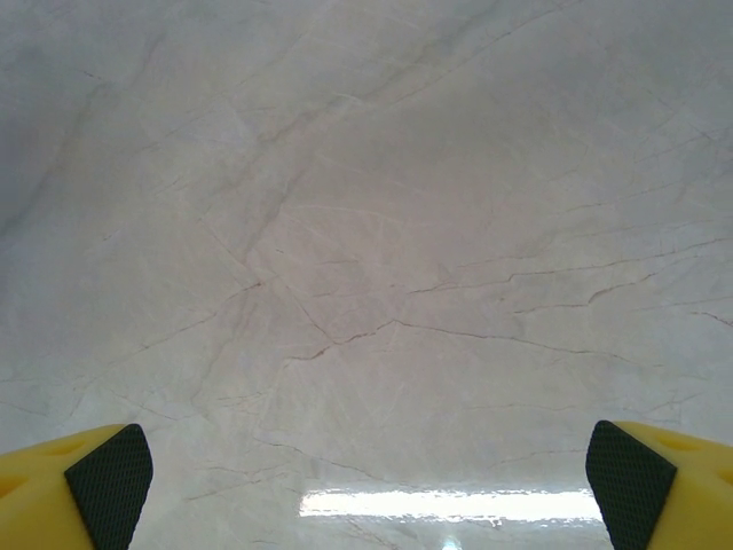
Give the depth of the spot at pixel (105, 24) relative to the camera. Give it in centimetres. Round it.

30

In terms of distance to the camera, which is greater: the spot at pixel (343, 30) or the spot at pixel (521, 115)?

spot at pixel (343, 30)

depth of the spot at pixel (372, 63)
Give it in centimetres. Round it.

23

